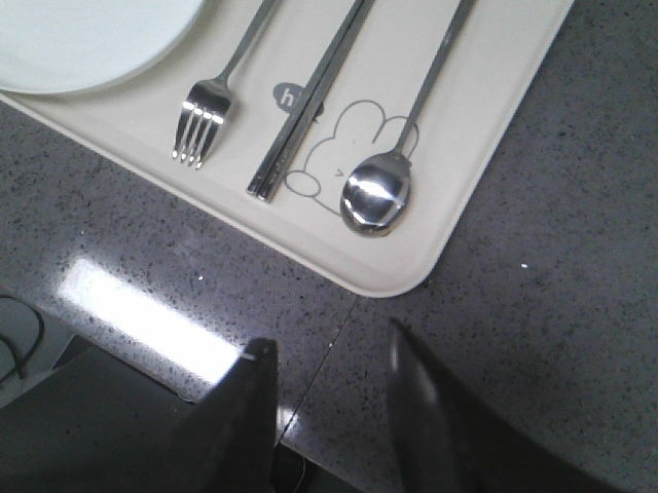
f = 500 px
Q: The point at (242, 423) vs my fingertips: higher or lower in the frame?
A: Lower.
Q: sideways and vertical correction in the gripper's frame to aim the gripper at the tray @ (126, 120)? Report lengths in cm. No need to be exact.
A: Left by 12 cm, up by 3 cm.
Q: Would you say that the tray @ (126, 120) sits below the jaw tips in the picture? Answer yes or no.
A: No.
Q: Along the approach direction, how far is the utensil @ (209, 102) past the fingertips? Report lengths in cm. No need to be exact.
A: About 19 cm.
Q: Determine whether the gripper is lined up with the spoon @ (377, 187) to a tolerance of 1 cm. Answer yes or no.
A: No.
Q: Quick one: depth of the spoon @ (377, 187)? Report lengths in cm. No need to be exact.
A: About 28 cm.
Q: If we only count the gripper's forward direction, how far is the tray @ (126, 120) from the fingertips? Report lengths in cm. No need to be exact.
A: About 20 cm.
